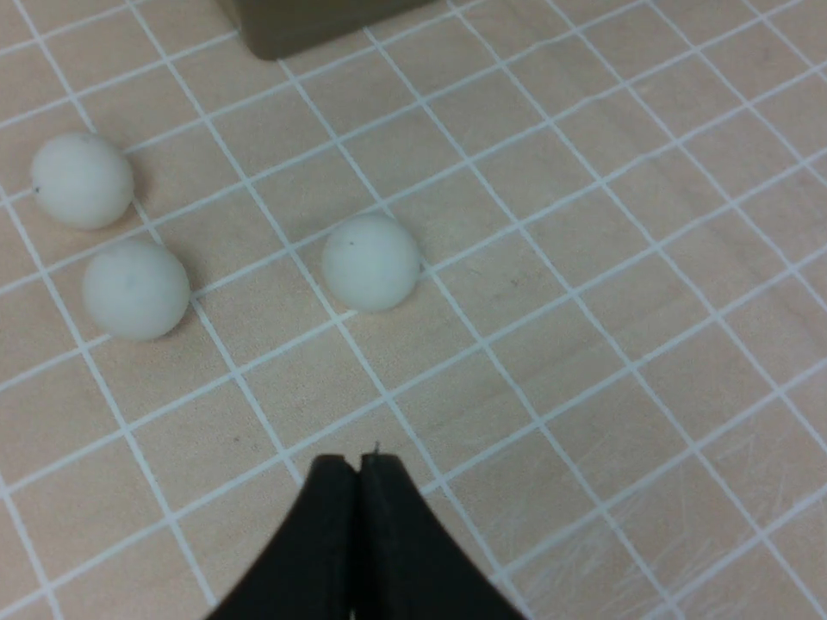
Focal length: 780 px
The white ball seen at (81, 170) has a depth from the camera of 12 inches.
